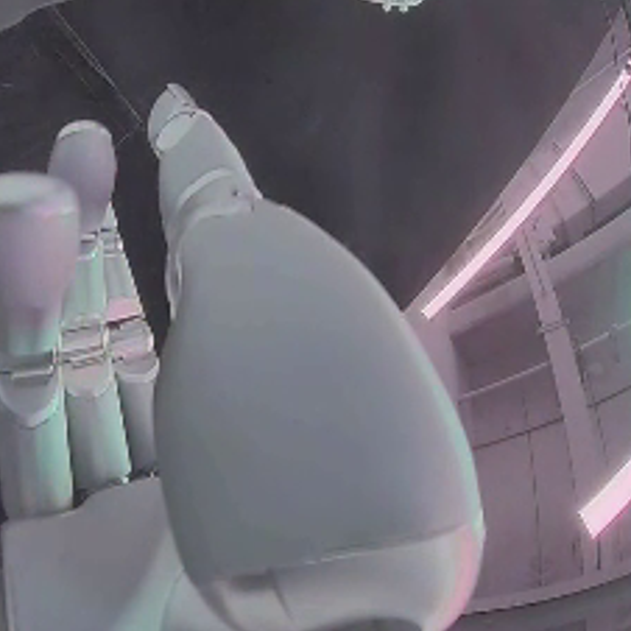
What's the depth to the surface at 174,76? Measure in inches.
28.3 inches

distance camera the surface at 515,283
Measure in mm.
2757 millimetres

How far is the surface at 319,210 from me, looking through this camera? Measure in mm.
1010 millimetres

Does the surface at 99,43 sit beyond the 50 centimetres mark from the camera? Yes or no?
Yes

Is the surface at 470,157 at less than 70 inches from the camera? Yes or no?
Yes

